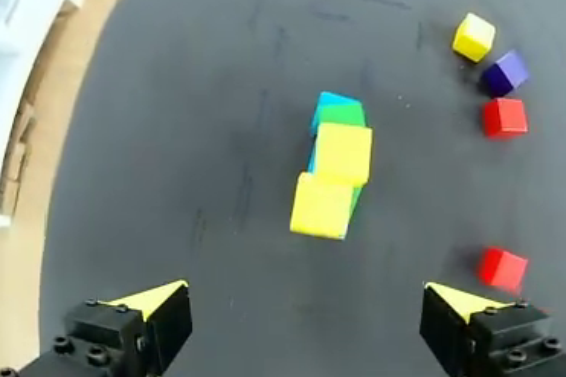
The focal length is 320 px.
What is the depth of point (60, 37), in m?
1.075
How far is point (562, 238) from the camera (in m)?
0.248
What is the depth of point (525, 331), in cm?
6.2
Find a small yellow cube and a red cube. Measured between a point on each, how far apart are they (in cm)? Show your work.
Small yellow cube: pixel (342, 156), depth ≈ 17.9 cm
Red cube: pixel (501, 269), depth ≈ 22.0 cm
Difference across the image ≈ 16.7 cm
Depth difference = 22.0 - 17.9 = 4.1 cm
Straight-line distance = sqrt(difference across the image^2 + depth difference^2) = sqrt(16.7^2 + 4.1^2) = 17.2 cm
